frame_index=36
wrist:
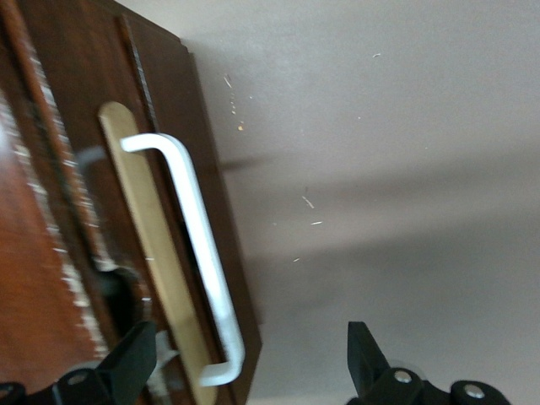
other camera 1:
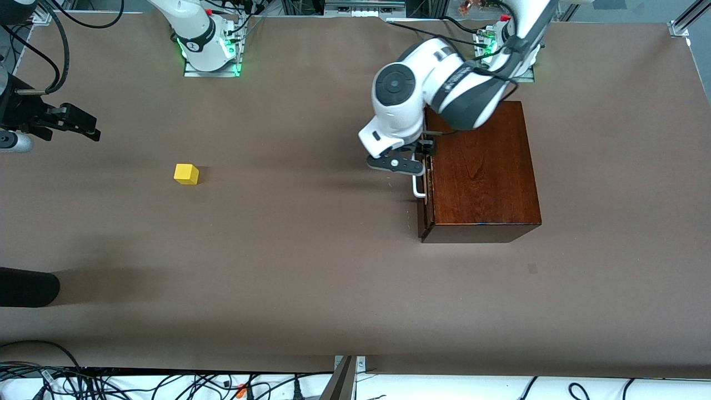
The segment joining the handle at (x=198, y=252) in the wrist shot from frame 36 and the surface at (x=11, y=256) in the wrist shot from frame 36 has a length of 8.8cm.
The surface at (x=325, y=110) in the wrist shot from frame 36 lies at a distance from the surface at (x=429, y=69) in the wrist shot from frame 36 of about 9.7cm.
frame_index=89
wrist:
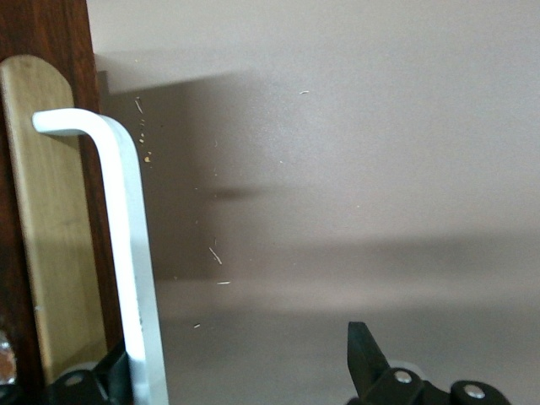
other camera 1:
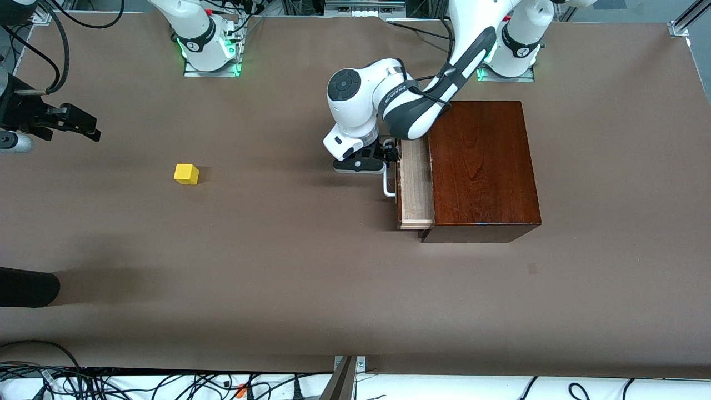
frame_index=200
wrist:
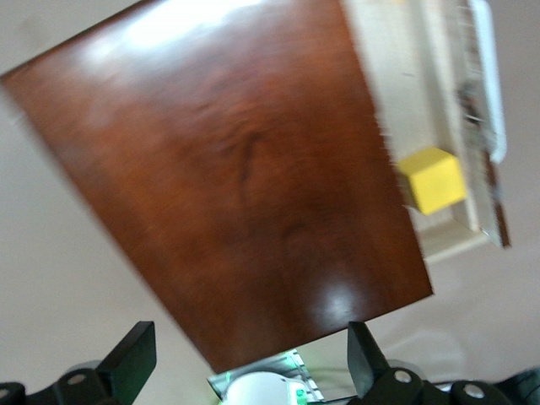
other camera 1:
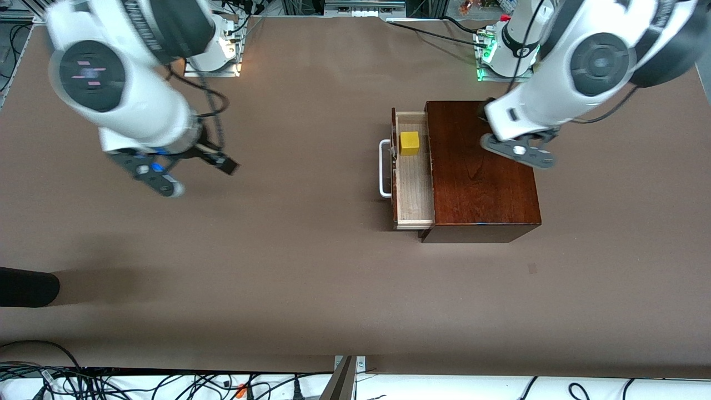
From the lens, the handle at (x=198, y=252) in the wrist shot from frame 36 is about 19.2cm away.
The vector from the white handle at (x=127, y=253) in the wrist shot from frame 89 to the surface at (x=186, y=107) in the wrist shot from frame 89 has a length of 18.5cm.
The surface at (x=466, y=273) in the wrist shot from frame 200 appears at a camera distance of 59.1cm.
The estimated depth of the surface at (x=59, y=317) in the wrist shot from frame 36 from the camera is 15.3cm.
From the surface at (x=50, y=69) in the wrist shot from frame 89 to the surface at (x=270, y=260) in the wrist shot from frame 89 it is 19.1cm.
